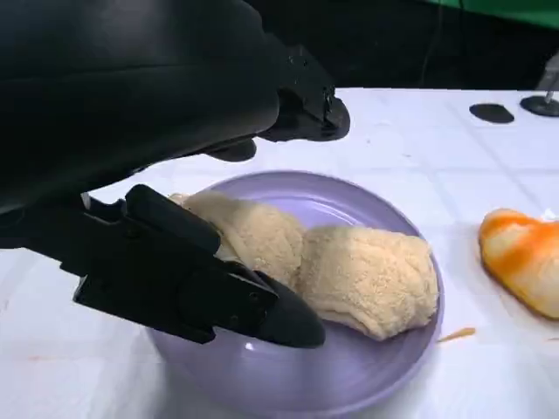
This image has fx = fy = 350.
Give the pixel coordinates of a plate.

<332, 380>

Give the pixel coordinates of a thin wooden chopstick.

no thin wooden chopstick visible

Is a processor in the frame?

no

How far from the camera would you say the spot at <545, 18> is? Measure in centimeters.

66.4

